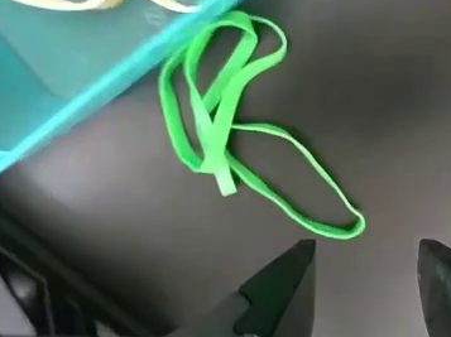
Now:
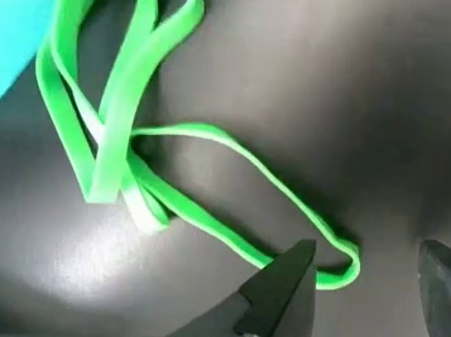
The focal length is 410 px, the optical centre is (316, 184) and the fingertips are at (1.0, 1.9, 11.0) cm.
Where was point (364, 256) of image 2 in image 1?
[368, 217]
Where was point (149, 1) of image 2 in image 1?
[250, 46]
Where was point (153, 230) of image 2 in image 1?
[229, 193]
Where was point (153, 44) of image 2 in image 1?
[245, 73]
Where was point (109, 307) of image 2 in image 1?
[186, 251]
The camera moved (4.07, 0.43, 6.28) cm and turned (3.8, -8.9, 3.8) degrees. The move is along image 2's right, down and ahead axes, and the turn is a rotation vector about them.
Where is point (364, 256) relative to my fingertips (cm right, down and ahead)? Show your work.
Match in image 1: (368, 217)
Lens distortion: small
Without the rotation = (368, 217) rotated by (-3.8, 8.9, -3.8) degrees = (438, 240)
Disparity in x = 438 − 364 = 74 px
Pixels from centre = 438 − 316 = 122 px
Depth = (focal length × move right − pixels from centre × move ahead) / disparity = (410 × 4.07 − 122 × 6.28) / 74 = (1668.7 − 766.16) / 74 = 902.54 / 74 = 12.2 cm
Right of the camera = (x − centre x) × depth / focal length = (364 − 316) × 12.2 / 410 = 1.4 cm
Down from the camera = (y − centre y) × depth / focal length = (256 − 184) × 12.2 / 410 = 2.1 cm
From the fingertips = (right, down, depth) − fingertips = (1.4, 2.1, 12.2) − (1.0, 1.9, 11.0) = (0.4, 0.2, 1.2) cm
Is that point where the fingertips would close? maybe
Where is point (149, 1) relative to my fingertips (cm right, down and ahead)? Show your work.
Match in image 1: (250, 46)
Lens distortion: small
Without the rotation = (250, 46) rotated by (-3.8, 8.9, -3.8) degrees = (307, 80)
Disparity in x = 307 − 149 = 158 px
Pixels from centre = 307 − 316 = -9 px
Depth = (focal length × move right − pixels from centre × move ahead) / disparity = (410 × 4.07 − (-9) × 6.28) / 158 = (1668.7 − (-56.52)) / 158 = 1725.22 / 158 = 10.9 cm
Right of the camera = (x − centre x) × depth / focal length = (149 − 316) × 10.9 / 410 = -4.4 cm
Down from the camera = (y − centre y) × depth / focal length = (1 − 184) × 10.9 / 410 = -4.9 cm
From the fingertips = (right, down, depth) − fingertips = (-4.4, -4.9, 10.9) − (1.0, 1.9, 11.0) = (-5.4, -6.8, -0.1) cm
Is that point where the fingertips would close? no
